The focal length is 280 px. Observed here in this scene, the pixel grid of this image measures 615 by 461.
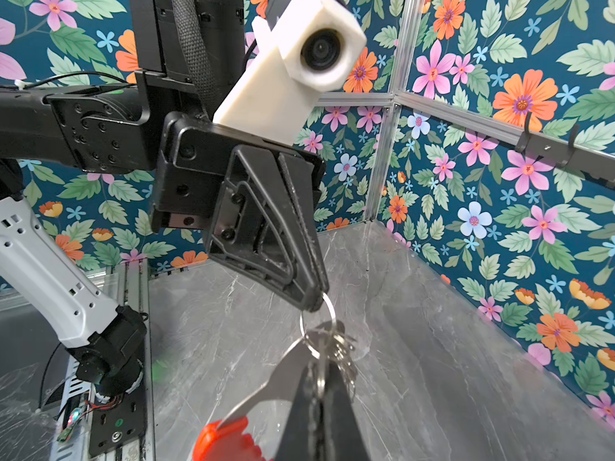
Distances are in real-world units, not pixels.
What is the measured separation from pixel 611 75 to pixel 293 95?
587 mm

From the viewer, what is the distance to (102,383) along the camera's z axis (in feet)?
1.465

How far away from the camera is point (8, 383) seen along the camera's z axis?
49.5 cm

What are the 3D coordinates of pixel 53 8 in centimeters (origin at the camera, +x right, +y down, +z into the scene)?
(-40.8, -33.5, 45.5)

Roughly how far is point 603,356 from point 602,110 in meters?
0.421

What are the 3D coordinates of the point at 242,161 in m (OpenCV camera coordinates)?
(-0.031, -0.032, 0.137)

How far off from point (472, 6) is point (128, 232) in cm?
93.3

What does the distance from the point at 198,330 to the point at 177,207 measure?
0.514 meters

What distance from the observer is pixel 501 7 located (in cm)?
53.3

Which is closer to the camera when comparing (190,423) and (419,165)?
(190,423)

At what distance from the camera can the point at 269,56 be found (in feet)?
0.436

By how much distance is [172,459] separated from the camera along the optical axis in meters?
0.432

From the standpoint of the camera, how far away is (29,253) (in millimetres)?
338

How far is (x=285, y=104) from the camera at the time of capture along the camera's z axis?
15.6cm

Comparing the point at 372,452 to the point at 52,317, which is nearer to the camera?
the point at 52,317

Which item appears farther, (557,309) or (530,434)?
(557,309)

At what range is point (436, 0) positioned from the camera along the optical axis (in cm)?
65.4

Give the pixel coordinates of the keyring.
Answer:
(341, 349)
